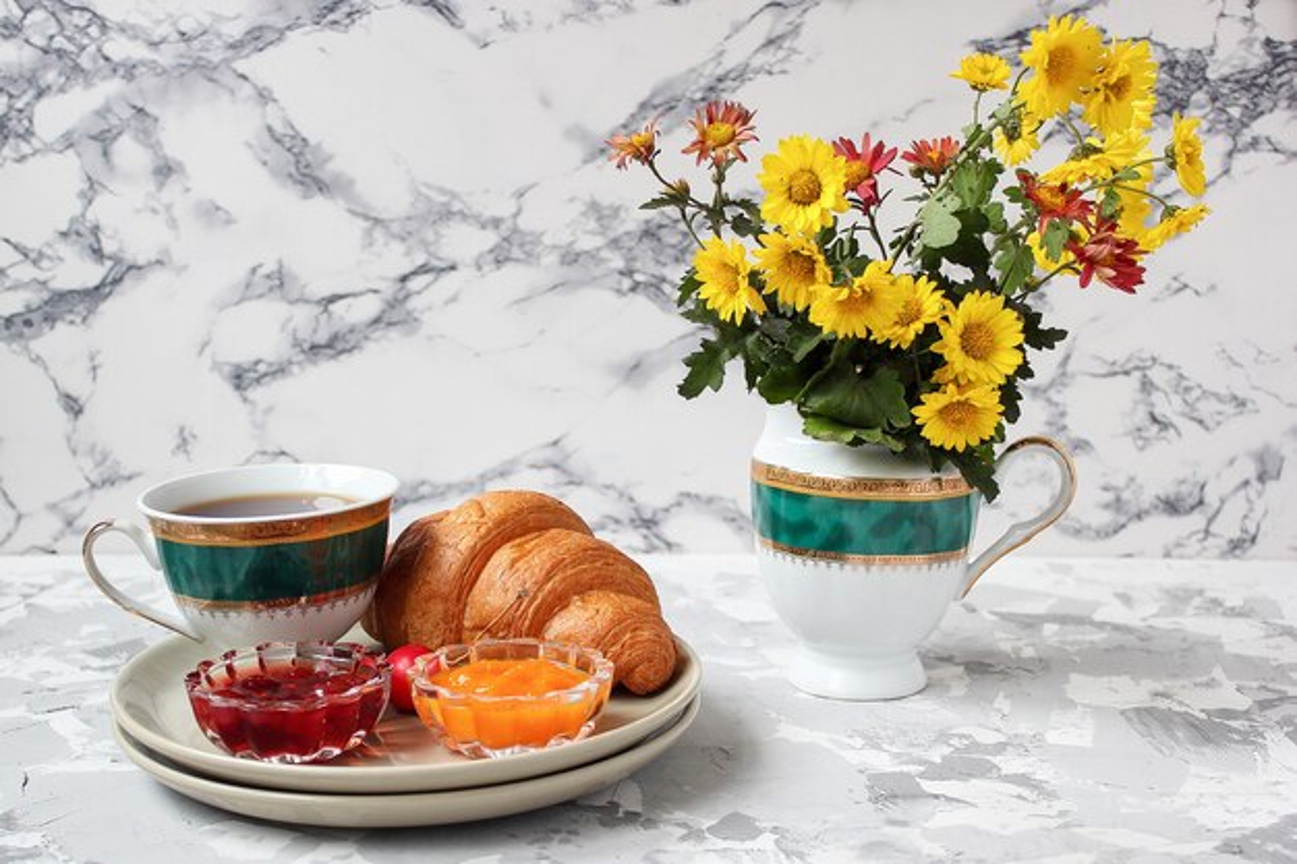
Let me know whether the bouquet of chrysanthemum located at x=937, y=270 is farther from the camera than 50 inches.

no

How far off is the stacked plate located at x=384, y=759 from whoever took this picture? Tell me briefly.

Around 31.8 inches.

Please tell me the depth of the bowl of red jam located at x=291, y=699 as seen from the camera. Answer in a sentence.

It's roughly 31.6 inches from the lens.

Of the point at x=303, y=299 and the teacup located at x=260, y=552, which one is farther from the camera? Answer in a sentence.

The point at x=303, y=299, it's more distant.

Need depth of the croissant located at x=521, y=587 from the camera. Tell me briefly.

Depth: 34.4 inches.

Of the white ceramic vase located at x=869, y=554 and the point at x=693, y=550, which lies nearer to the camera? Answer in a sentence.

The white ceramic vase located at x=869, y=554 is nearer the lens.

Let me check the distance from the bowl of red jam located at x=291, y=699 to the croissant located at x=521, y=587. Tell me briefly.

Straight line: 4.3 inches.

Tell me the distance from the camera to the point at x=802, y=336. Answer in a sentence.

The depth is 34.6 inches.

